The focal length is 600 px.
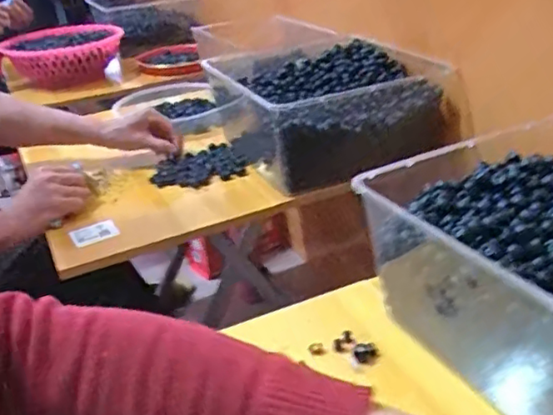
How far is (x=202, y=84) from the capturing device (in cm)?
129.9

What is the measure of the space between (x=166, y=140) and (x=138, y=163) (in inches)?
2.62

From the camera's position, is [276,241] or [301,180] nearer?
[301,180]

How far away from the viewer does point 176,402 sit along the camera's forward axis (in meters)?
0.270

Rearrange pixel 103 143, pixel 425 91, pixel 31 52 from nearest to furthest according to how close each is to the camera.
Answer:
pixel 425 91
pixel 103 143
pixel 31 52

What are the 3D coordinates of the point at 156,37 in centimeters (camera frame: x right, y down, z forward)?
(-37.4, -52.6, 185.0)

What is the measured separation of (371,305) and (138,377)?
0.422 m

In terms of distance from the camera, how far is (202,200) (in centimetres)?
93.6

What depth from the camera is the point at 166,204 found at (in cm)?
94.1

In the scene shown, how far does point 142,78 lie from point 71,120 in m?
0.655

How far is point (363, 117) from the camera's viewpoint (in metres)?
0.875

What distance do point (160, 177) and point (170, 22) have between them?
104.1cm

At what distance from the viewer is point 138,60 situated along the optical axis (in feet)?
5.368

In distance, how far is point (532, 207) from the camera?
0.559 m

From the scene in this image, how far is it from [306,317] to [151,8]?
4.601ft

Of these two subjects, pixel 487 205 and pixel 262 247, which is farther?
pixel 262 247

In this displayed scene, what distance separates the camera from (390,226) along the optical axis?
1.788ft

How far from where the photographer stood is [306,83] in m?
1.039

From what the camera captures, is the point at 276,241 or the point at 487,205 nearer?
the point at 487,205

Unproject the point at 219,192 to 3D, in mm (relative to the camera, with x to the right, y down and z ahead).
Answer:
(-90, -23, 940)

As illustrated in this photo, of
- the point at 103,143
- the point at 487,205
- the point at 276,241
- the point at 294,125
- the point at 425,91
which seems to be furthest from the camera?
the point at 276,241

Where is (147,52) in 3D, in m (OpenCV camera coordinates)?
(-0.361, -0.433, 1.669)

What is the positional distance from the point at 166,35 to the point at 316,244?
0.800 meters
